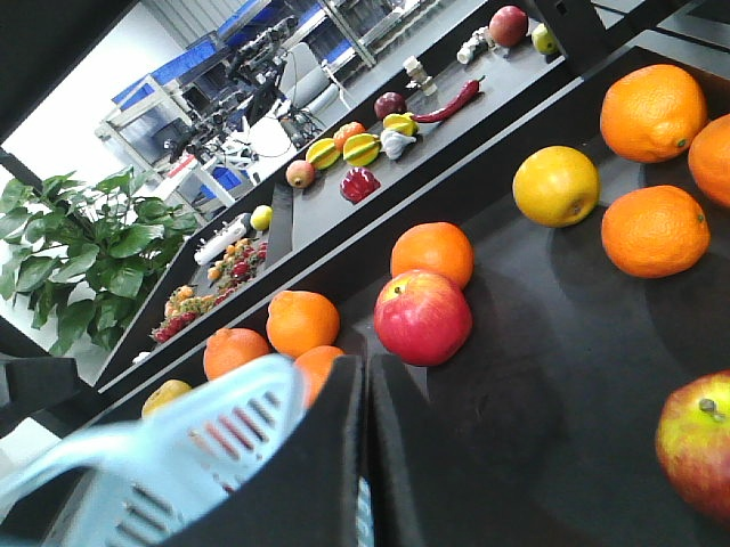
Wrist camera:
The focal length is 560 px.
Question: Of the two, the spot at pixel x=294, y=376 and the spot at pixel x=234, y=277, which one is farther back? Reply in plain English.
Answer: The spot at pixel x=234, y=277 lies farther out.

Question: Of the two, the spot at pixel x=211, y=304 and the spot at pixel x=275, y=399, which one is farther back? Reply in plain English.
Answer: The spot at pixel x=211, y=304 lies farther out.

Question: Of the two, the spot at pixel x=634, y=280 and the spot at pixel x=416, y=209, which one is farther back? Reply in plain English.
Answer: The spot at pixel x=416, y=209 lies farther out.

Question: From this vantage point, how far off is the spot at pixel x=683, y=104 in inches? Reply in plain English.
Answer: 20.6 inches or so.

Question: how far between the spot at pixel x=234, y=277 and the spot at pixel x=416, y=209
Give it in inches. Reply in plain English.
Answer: Straight line: 24.2 inches.

